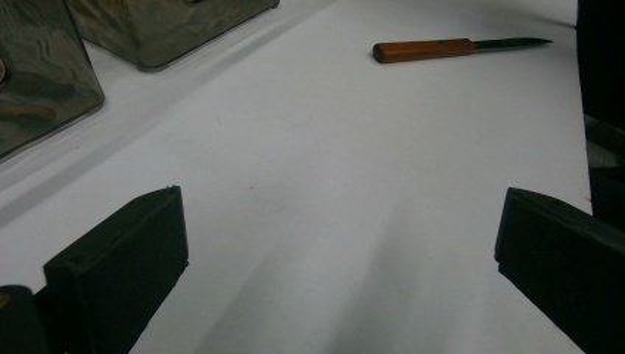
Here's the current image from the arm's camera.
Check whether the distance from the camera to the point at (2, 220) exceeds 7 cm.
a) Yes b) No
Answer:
a
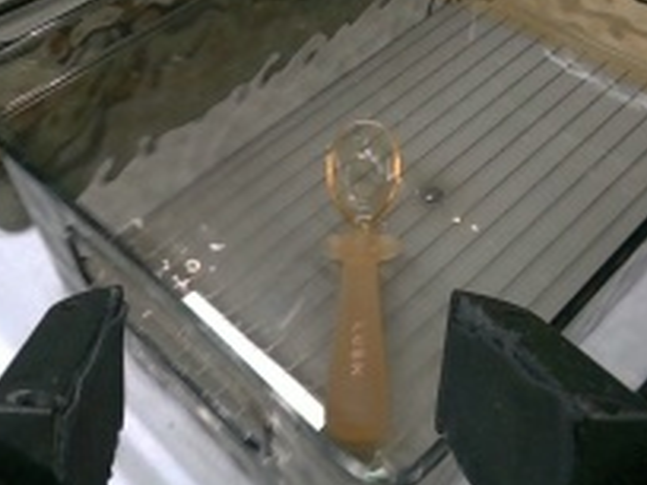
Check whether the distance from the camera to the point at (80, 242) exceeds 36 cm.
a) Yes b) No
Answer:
b
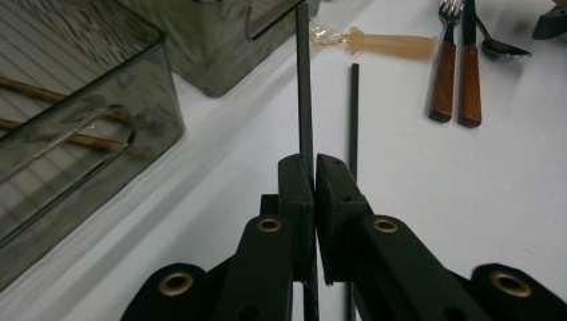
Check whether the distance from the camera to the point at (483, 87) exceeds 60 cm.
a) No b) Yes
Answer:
a
